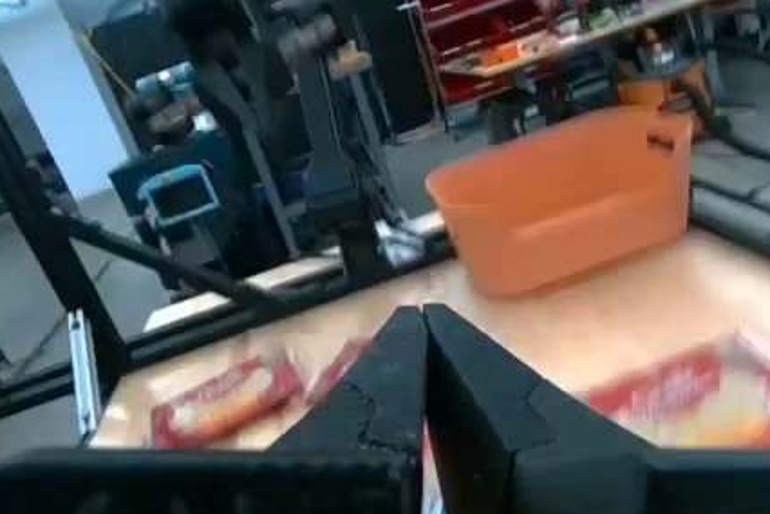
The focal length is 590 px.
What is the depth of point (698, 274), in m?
0.570
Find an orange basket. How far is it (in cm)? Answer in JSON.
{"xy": [600, 216], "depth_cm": 58.8}
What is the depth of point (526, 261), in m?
0.599
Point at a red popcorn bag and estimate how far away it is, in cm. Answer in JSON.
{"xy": [255, 386], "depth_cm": 59.6}
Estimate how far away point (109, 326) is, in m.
0.739
